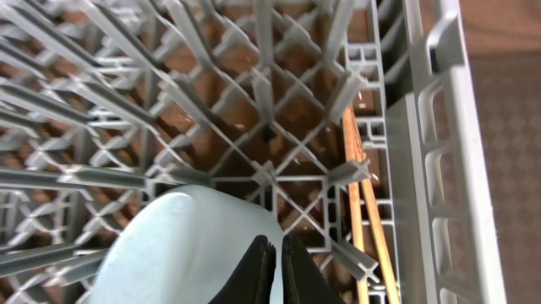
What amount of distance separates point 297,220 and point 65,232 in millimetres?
187

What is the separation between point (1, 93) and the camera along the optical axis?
16.1 centimetres

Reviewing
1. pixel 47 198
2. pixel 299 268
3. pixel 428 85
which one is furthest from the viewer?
pixel 47 198

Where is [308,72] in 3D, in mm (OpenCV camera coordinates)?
(30, -68, 234)

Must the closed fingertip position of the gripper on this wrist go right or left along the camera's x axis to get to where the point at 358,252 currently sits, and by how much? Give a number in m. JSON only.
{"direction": "right", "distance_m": 0.052}

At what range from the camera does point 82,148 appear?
0.746ft

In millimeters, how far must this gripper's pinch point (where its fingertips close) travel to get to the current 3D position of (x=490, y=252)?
109

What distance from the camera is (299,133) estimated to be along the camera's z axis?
9.11 inches

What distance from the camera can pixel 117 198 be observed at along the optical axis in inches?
8.89

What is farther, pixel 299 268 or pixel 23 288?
pixel 23 288

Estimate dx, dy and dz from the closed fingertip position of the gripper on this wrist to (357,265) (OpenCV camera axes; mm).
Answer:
(46, 26, 48)

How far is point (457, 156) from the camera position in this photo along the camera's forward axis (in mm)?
143

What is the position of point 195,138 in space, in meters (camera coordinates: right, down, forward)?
(-0.065, -0.012, 0.233)

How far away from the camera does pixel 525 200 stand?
0.727 ft

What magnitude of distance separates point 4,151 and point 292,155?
0.248 meters

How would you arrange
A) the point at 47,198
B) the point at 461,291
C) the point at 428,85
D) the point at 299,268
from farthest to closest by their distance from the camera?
1. the point at 47,198
2. the point at 428,85
3. the point at 461,291
4. the point at 299,268

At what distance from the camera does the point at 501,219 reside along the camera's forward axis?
0.721ft

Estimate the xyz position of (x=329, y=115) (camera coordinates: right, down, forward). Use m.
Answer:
(0.045, -0.029, 0.217)

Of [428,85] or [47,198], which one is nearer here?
[428,85]

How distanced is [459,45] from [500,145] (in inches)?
5.23

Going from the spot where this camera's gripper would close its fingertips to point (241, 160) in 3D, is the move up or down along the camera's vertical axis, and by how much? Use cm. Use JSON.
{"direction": "up", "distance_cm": 2.7}

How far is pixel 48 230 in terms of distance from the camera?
21.4 cm

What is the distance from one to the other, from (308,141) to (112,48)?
19.2 centimetres

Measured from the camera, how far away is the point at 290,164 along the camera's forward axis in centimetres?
22.5

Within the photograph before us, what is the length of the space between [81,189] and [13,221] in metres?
0.060

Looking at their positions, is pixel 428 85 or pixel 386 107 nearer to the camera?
pixel 428 85

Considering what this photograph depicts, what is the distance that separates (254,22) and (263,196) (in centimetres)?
15.3
